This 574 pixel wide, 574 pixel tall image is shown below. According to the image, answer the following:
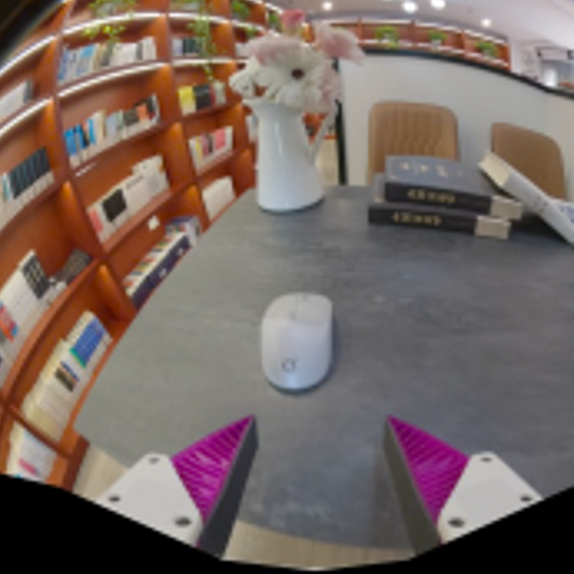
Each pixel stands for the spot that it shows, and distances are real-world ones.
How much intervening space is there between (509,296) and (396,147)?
1.082 meters

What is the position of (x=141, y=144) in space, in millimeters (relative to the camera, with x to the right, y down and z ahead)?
(-945, -913, 1499)

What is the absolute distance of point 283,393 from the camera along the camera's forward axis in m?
0.239

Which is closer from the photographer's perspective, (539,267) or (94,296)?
(539,267)

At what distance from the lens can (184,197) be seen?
5.945ft

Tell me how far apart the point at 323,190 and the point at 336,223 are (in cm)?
15.0

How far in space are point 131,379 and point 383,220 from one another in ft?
1.340

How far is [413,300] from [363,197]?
288 mm

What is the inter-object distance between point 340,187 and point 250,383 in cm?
45.7

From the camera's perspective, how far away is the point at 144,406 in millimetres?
246

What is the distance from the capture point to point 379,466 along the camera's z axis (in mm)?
174

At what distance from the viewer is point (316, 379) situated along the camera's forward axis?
237 millimetres

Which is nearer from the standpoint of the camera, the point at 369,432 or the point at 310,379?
the point at 369,432

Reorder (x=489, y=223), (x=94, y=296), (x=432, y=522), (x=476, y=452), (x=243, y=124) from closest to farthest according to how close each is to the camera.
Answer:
(x=432, y=522) < (x=476, y=452) < (x=489, y=223) < (x=94, y=296) < (x=243, y=124)

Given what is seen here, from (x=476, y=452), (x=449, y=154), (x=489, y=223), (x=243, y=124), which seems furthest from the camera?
(x=243, y=124)

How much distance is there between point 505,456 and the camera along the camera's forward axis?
14.7 cm

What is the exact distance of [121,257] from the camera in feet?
4.986

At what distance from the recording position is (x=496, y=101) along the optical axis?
0.875 m

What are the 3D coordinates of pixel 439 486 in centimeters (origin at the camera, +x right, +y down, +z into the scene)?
(5.3, 7.0, 7.4)

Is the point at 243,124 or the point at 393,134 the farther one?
the point at 243,124

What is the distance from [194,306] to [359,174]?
1327 millimetres

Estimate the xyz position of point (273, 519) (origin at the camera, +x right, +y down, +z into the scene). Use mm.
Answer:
(-14, 163, 156)

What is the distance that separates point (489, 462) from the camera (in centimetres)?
7.5
